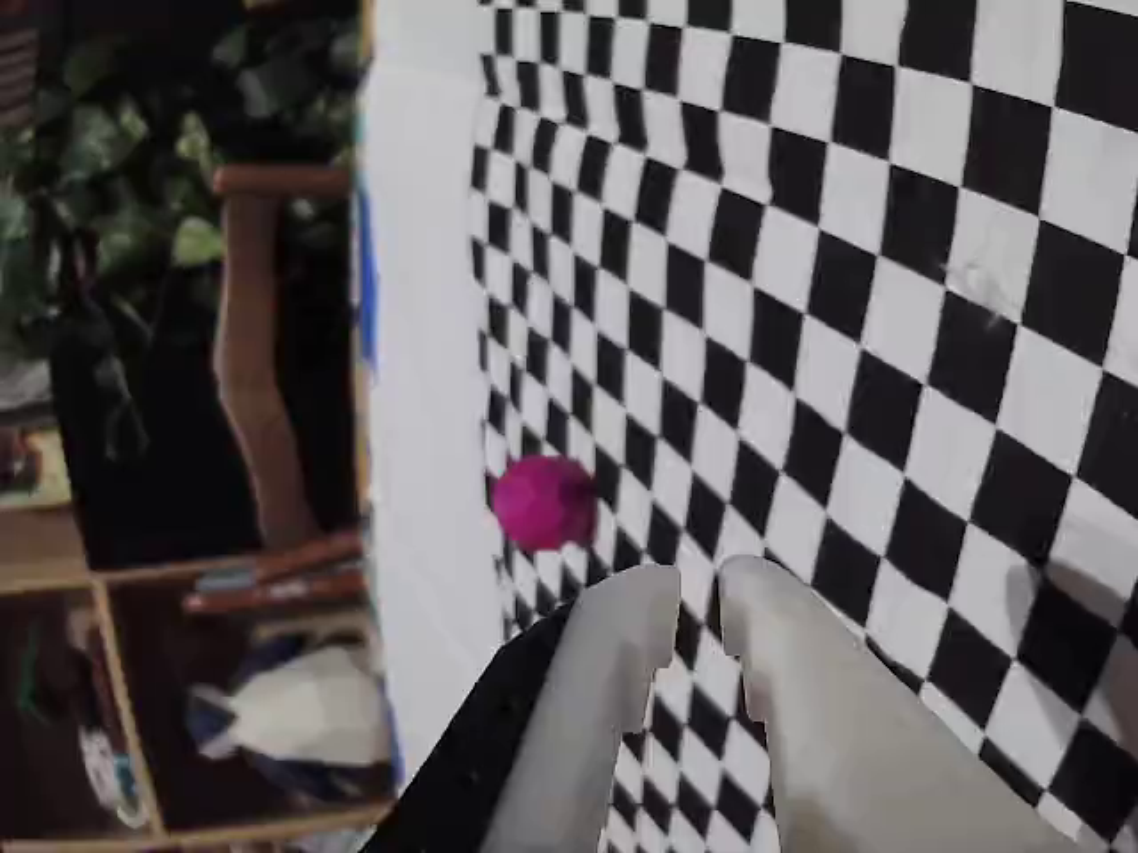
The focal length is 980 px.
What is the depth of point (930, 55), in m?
0.17
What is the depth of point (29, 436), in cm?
107.2
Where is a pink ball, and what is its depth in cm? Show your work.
Position in the image: (543, 502)
Endpoints: (493, 502), (594, 502)
Span in the image = 594 - 493 = 101 px
True span ≈ 3.4 cm
Distance from the camera = focal length · true span / span in the image = 980 · 3.4 / 101 = 33.0 cm
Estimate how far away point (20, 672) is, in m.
1.15
